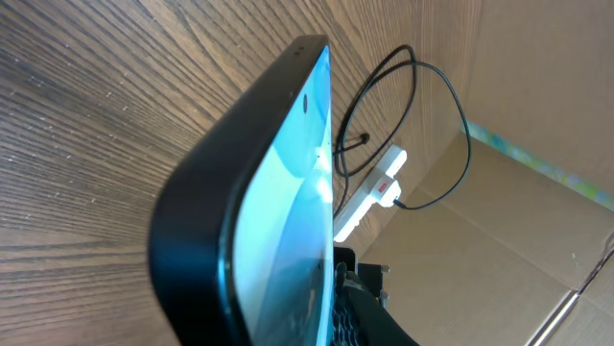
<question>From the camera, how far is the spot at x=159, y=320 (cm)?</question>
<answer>about 34.8 centimeters</answer>
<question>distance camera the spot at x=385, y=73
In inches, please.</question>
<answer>about 15.8 inches</answer>
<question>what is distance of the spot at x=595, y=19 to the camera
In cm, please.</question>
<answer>about 42.2 centimeters</answer>
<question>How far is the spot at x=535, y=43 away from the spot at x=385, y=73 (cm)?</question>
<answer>about 31.4 centimeters</answer>
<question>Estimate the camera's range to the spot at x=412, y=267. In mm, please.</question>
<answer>about 870 millimeters</answer>
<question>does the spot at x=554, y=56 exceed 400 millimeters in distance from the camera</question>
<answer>yes</answer>
